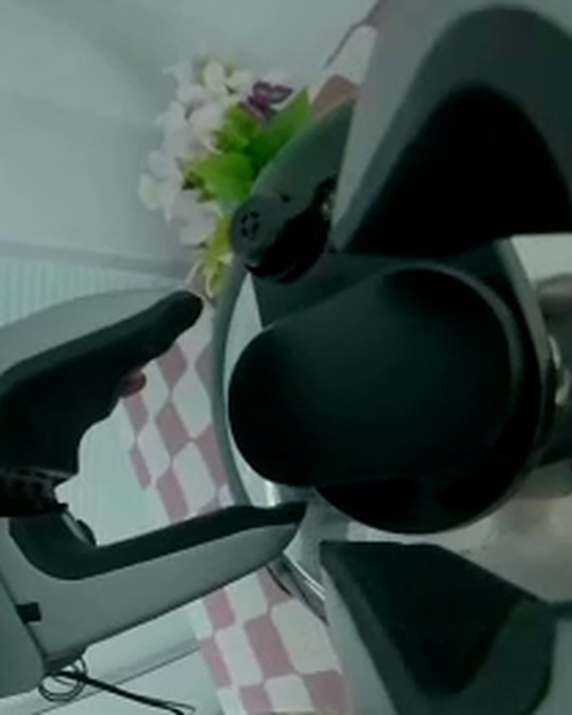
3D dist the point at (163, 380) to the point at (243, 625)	37.7 centimetres
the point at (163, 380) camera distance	63.0 centimetres
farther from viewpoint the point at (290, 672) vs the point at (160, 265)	the point at (160, 265)
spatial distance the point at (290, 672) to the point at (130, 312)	51.3 centimetres
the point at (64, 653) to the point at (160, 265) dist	78.8 centimetres
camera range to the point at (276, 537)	11.7 centimetres
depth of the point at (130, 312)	13.2 centimetres
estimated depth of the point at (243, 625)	50.0 centimetres
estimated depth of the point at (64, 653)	9.6 centimetres
